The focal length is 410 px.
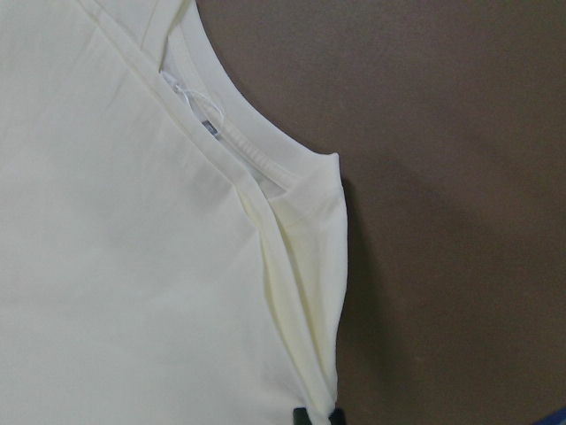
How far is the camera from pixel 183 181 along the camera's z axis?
0.942 feet

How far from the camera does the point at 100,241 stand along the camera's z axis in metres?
0.314

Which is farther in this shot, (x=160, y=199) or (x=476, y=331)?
(x=160, y=199)

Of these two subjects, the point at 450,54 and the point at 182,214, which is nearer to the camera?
the point at 450,54

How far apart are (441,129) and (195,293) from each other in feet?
0.596

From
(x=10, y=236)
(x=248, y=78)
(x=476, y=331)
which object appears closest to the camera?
(x=476, y=331)

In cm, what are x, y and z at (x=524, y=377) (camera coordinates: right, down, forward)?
(12.5, 8.7, 21.2)

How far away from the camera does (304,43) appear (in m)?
0.264

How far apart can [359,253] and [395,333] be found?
50 mm

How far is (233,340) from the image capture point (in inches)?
9.52

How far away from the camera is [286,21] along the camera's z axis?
27.0 centimetres

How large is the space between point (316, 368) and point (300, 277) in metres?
0.052

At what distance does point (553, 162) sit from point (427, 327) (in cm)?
11.0

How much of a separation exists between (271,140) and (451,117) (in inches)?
4.30

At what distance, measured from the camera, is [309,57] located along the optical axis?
26.3 centimetres

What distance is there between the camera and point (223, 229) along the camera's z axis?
26.6cm

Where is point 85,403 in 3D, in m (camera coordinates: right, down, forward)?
(-0.146, 0.141, 0.300)

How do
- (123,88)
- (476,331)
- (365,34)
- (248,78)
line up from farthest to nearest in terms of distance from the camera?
(123,88)
(248,78)
(365,34)
(476,331)

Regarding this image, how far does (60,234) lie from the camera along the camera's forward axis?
329 mm

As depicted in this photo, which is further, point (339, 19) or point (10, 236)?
point (10, 236)

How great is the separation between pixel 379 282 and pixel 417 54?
0.135m

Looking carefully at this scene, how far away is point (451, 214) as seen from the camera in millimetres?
228

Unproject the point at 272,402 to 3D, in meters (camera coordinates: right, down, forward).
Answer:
(-0.006, 0.098, 0.211)
